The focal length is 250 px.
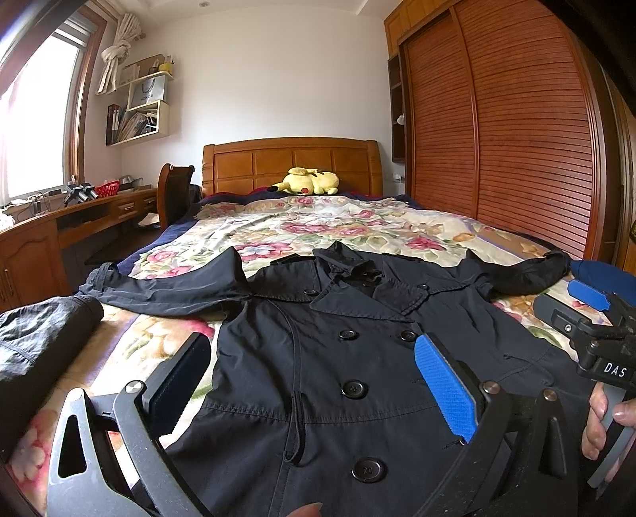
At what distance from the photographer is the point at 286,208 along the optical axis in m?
1.46

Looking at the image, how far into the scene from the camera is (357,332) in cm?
31.8

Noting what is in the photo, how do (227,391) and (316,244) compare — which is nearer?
(227,391)

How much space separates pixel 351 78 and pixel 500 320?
2172mm

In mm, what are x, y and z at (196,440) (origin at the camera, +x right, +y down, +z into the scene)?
(-93, 140, 145)

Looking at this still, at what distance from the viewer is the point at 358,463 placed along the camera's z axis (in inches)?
5.45

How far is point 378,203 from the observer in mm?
1578

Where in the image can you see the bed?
(318, 223)

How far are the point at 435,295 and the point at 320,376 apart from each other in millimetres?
273

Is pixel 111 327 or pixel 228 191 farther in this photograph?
pixel 228 191

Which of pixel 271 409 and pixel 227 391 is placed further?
pixel 227 391

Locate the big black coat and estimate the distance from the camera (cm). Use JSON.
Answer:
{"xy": [357, 382], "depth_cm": 23.1}

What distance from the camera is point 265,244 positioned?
748 mm

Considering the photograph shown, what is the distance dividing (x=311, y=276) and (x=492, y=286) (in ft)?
1.16

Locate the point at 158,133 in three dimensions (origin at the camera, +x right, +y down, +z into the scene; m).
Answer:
(-1.186, -1.039, 1.427)

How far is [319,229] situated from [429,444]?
876 millimetres

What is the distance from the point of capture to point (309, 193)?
1.61m

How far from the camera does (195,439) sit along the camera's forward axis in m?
0.15

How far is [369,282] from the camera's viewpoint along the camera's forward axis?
0.48 meters
